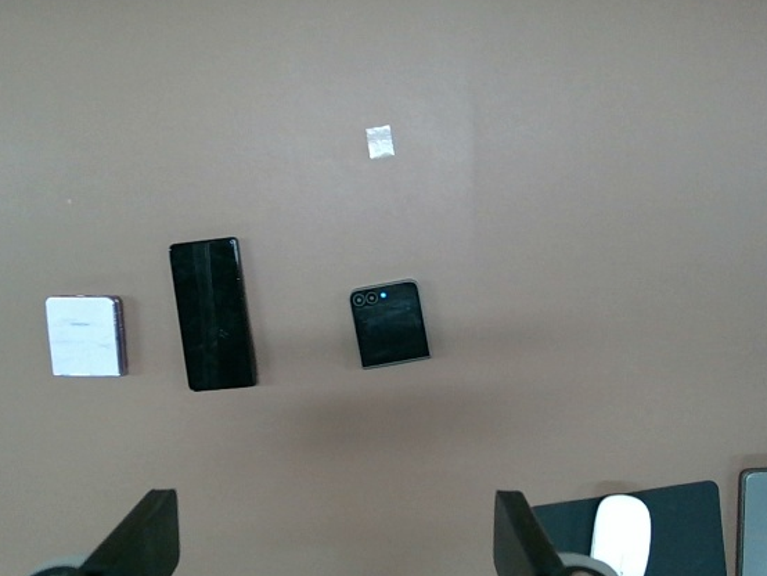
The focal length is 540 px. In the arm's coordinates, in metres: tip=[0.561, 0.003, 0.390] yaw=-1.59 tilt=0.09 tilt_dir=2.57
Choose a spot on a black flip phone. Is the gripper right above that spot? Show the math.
Black flip phone: pixel (208, 277)
Spot straight below the gripper: (379, 298)
Error right in the picture: about -0.176 m
Error up in the picture: about 0.026 m
Picture right, in the arm's axes = (cos(yaw), sin(yaw)) = (cos(-1.59), sin(-1.59)) = (-0.019, -1.000)
Picture up, in the arm's axes = (-sin(yaw), cos(yaw)) = (1.000, -0.019)
Move = error right * picture right + error up * picture up = -0.176 * (-0.019, -1.000) + 0.026 * (1.000, -0.019) = (0.029, 0.176) m
New position = tip + move = (0.561, 0.003) + (0.029, 0.176) = (0.590, 0.179) m
Distance to move = sqrt(0.029^2 + 0.176^2) = 0.178 m
Lined up (within 0.02 m)? 0.178 >= 0.02, so no
